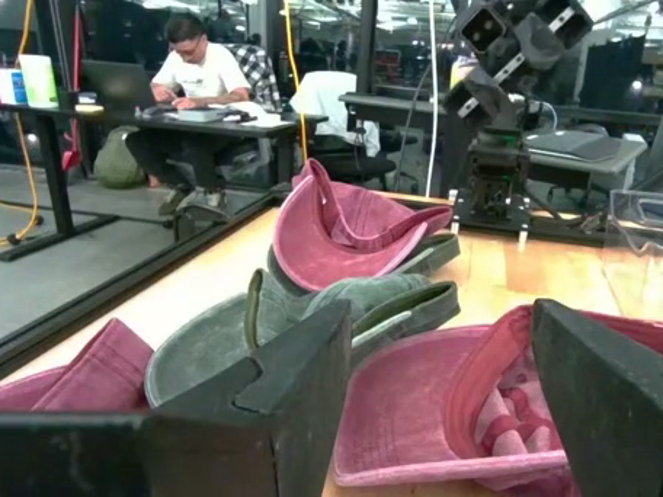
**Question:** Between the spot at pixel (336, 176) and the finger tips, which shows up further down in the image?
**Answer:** the finger tips

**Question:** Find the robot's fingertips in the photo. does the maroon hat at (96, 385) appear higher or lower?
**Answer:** lower

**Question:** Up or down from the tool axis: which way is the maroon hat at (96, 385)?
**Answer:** down

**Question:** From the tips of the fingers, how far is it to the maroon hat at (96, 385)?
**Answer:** about 29.8 cm

